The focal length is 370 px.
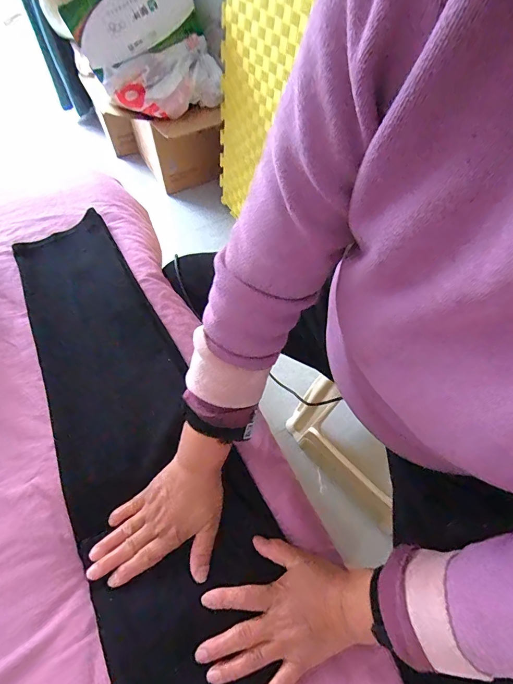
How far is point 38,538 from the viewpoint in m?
0.415

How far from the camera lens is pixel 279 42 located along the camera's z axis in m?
0.860

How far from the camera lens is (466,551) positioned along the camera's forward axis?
30.8 centimetres

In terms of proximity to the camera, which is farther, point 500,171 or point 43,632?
point 43,632

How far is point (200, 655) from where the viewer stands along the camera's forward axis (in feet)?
1.220

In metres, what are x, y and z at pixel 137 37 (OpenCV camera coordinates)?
(-0.338, -0.864, 1.045)

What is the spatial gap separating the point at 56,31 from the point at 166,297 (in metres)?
1.681

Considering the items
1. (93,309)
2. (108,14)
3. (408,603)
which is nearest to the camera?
(408,603)

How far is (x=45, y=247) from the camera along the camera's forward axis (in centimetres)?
61.0

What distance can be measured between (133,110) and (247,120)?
0.377 meters

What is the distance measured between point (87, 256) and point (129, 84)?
84.2 centimetres

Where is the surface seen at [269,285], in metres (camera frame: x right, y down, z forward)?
(0.012, -0.049, 0.320)

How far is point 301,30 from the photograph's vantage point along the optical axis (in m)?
0.808

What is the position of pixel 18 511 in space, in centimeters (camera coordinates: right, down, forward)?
(-27.6, 19.7, 42.6)

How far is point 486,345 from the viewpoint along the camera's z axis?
0.209 m

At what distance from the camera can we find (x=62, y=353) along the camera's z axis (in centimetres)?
51.6

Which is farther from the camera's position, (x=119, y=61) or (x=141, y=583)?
(x=119, y=61)

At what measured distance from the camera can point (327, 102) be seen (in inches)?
7.99

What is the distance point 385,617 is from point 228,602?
0.524 ft

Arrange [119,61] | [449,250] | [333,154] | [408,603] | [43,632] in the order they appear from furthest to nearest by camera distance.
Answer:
1. [119,61]
2. [43,632]
3. [408,603]
4. [333,154]
5. [449,250]

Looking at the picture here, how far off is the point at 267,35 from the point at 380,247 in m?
0.937

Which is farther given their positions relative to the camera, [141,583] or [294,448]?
[294,448]

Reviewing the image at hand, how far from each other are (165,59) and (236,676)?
1.407 m
